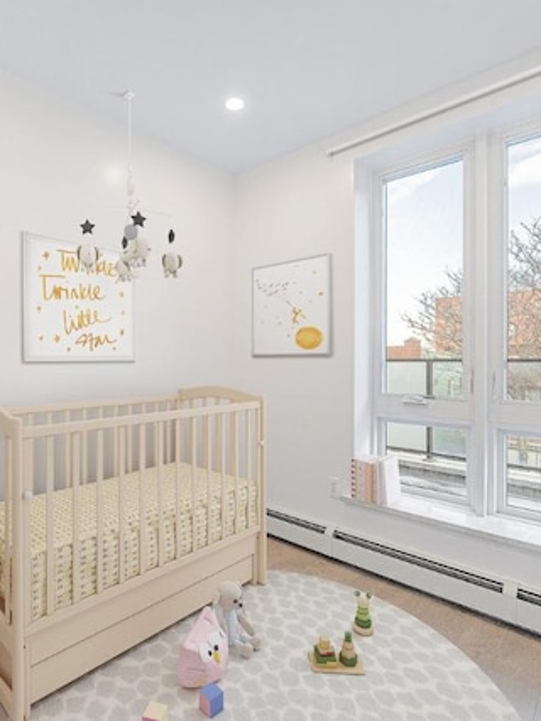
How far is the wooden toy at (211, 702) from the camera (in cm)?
151.2
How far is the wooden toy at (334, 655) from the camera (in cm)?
174.4
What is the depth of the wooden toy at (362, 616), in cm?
197.3
